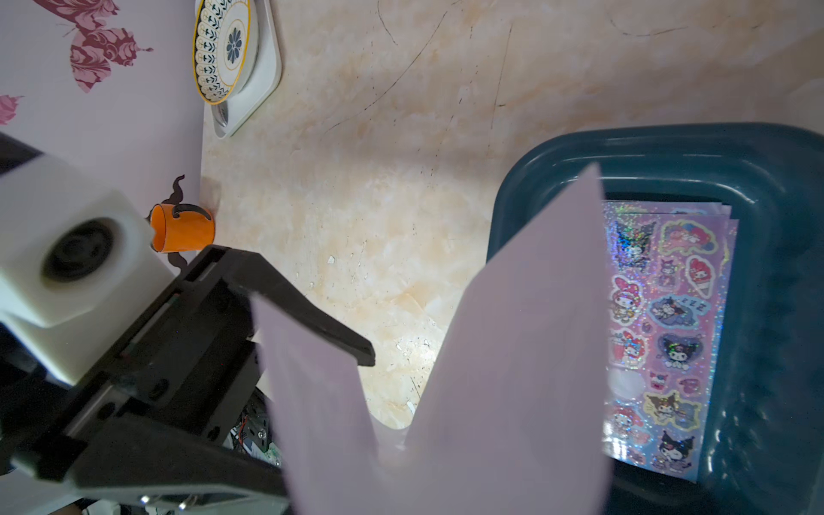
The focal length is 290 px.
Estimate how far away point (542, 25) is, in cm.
24.4
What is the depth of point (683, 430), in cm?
19.6
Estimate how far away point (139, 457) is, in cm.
9.7
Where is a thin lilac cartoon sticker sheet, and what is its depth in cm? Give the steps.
Location: (671, 242)
Edges: (667, 474), (670, 202)
Size in the image = √((670 - 667)² + (474 - 202)²) = 272 px
True size ≈ 17.6 cm
Distance = focal length × true size / size in the image = 290 × 17.6 / 272 = 18.8 cm
